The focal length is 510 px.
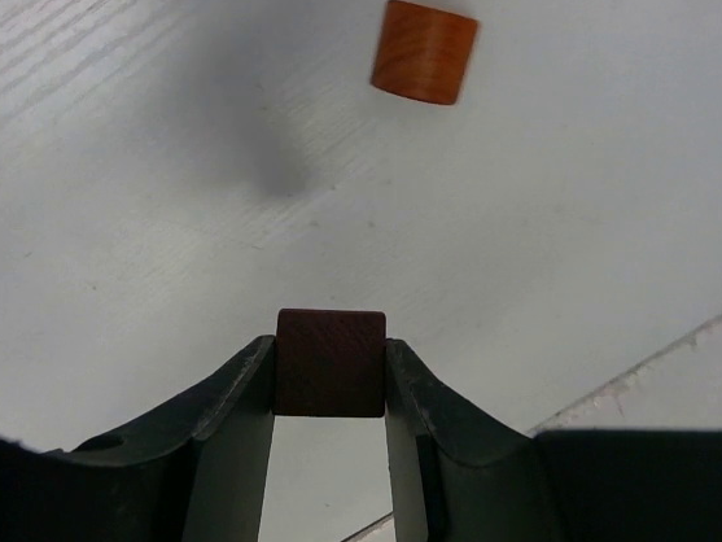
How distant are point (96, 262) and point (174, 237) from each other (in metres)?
0.032

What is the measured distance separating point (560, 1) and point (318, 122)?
104 mm

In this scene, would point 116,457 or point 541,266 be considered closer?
point 116,457

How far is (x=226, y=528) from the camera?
86 millimetres

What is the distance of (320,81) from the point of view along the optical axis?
0.189 metres

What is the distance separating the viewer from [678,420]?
1.230ft

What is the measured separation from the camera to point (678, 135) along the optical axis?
24.4 centimetres

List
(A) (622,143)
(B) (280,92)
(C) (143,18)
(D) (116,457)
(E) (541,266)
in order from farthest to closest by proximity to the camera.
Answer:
(E) (541,266), (A) (622,143), (B) (280,92), (C) (143,18), (D) (116,457)

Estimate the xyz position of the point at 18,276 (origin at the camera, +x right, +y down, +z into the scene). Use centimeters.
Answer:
(-13.5, 0.2, 19.4)

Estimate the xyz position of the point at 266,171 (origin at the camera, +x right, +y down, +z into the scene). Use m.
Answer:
(-0.037, -0.039, 0.201)

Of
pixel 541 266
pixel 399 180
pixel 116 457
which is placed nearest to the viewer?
pixel 116 457

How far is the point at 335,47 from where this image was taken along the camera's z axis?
18.5cm

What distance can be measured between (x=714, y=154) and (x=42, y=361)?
13.08 inches

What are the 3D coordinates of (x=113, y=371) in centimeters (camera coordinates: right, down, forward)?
(-11.3, 4.6, 22.6)

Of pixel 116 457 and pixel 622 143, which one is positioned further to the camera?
pixel 622 143

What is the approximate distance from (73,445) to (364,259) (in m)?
0.170

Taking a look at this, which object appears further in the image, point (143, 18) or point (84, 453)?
point (143, 18)

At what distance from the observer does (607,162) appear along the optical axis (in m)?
0.241

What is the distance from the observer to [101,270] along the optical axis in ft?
0.663

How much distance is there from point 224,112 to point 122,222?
0.059 meters

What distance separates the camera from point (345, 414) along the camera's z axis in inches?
5.22

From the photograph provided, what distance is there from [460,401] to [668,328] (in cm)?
28.1

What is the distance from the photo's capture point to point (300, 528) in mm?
320
